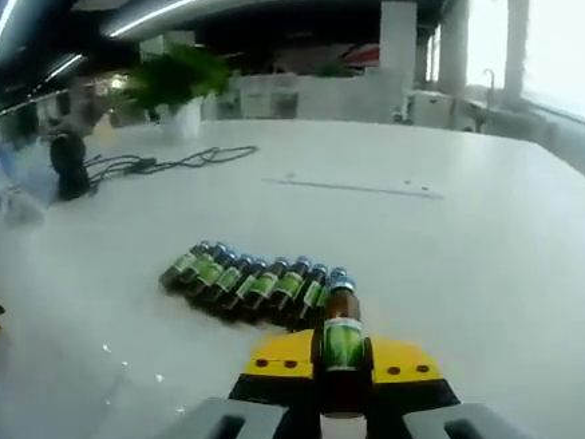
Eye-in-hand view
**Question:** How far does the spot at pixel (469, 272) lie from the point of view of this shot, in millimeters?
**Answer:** 231 millimeters

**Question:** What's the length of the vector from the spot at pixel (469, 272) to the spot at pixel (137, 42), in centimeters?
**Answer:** 662.2 centimeters

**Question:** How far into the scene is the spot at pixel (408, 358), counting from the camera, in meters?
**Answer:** 0.080 meters

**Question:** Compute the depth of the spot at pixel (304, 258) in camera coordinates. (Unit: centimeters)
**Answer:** 26.1 centimeters

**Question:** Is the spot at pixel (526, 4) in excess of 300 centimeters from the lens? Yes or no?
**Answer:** No

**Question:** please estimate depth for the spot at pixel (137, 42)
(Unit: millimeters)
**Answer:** 4427 millimeters

